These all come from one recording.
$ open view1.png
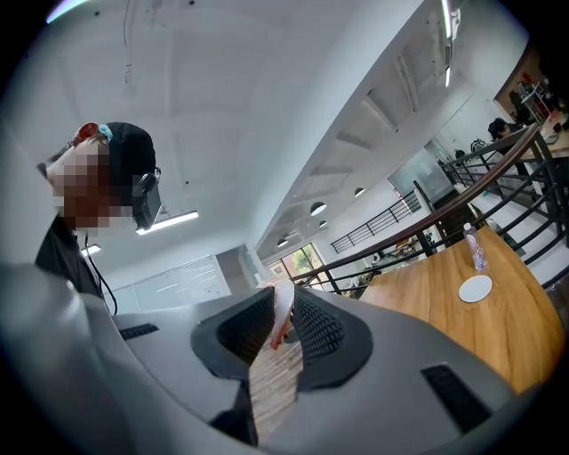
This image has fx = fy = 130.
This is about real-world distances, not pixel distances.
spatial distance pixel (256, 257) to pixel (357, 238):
4.9 meters
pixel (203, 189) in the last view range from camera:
2.4 meters
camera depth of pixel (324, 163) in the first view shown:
3.8 meters
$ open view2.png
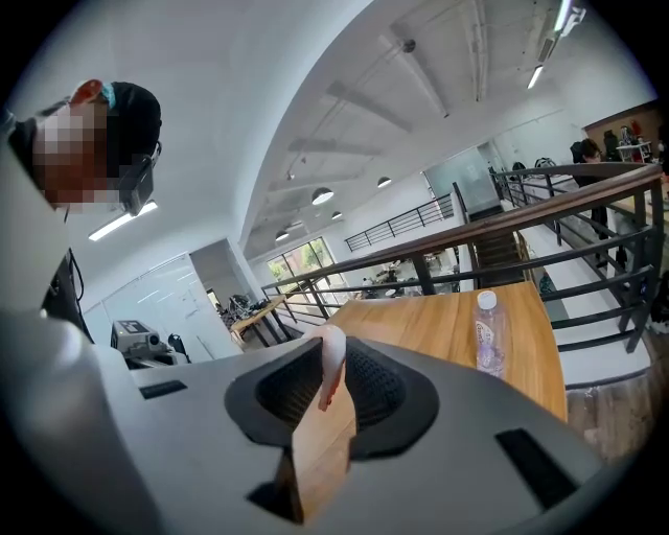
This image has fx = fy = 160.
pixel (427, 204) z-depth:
4.5 meters
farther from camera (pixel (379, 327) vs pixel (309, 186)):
Pixel (309, 186)
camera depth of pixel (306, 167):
3.4 meters
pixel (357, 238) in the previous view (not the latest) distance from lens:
5.8 meters
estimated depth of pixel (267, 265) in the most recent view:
5.2 meters
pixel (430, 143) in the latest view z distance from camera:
3.6 meters
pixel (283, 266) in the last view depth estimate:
5.9 meters
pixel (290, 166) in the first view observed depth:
1.4 meters
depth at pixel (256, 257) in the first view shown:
3.0 meters
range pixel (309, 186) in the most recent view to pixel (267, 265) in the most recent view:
3.0 meters
